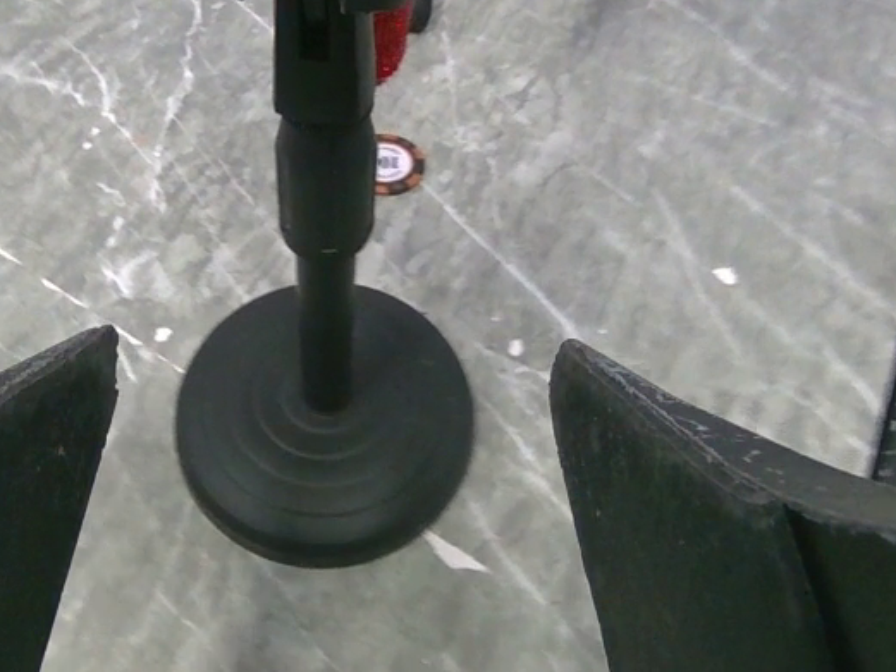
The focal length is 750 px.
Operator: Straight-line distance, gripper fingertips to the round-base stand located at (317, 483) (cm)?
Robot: 11.2 centimetres
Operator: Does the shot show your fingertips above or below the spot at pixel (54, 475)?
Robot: above
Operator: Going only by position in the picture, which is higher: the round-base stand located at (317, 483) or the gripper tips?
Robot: the gripper tips
